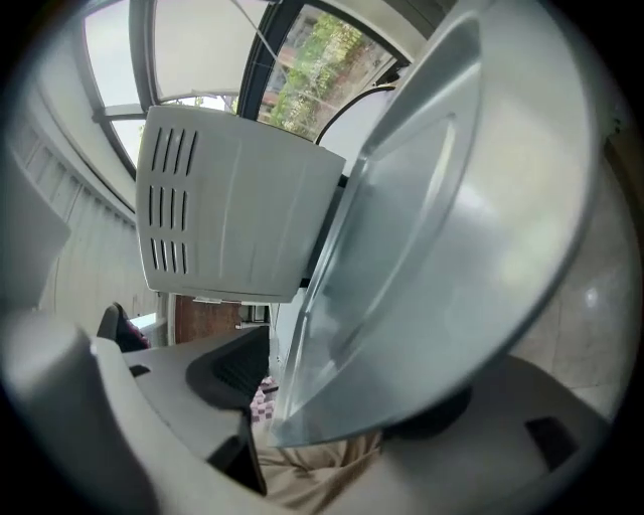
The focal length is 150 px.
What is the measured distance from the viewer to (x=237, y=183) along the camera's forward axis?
149mm

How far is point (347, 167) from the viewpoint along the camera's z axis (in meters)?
0.216

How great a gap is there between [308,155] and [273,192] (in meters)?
0.062

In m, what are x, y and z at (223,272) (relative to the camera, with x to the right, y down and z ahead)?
(-0.138, 0.023, 0.193)

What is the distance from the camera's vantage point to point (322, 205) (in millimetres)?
202

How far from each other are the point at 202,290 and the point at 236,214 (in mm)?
130

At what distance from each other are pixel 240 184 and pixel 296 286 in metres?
0.176

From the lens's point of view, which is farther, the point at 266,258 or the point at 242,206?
the point at 266,258

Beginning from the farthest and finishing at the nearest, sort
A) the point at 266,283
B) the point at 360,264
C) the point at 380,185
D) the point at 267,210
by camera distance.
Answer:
the point at 266,283 → the point at 267,210 → the point at 380,185 → the point at 360,264

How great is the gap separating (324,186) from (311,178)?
0.021 m

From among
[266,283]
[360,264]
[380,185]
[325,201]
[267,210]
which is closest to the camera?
[360,264]

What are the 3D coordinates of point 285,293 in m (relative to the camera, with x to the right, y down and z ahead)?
(-0.062, 0.065, 0.254)

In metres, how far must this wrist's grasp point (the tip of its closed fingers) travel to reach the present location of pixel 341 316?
0.040

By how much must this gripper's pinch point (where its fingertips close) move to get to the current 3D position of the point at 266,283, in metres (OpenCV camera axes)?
(-0.080, -0.009, 0.123)

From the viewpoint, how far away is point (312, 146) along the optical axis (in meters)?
0.159

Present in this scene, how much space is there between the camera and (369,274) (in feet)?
0.401

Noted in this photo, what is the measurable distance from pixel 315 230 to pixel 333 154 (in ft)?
0.349

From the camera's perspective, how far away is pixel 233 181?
0.146m

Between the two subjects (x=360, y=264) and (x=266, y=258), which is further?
(x=266, y=258)

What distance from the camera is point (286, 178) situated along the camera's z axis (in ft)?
0.549

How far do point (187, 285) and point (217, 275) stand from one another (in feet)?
0.171

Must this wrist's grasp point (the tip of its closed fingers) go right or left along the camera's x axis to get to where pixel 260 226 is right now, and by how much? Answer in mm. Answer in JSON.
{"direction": "left", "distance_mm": 71}

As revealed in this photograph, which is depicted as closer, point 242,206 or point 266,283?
point 242,206

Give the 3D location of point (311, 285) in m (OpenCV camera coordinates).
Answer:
(-0.015, 0.047, 0.237)

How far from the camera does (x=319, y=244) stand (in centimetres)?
25.0

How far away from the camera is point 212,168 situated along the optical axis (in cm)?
13.0
